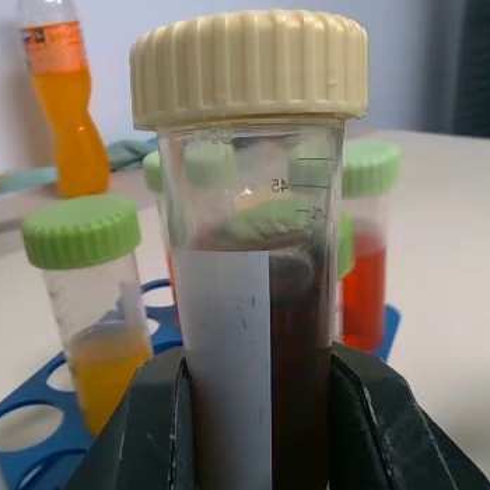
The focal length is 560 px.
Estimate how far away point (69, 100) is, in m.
0.607
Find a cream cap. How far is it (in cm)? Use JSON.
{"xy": [248, 67], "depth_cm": 6.8}
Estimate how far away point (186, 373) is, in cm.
8.8
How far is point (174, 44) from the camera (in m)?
0.070
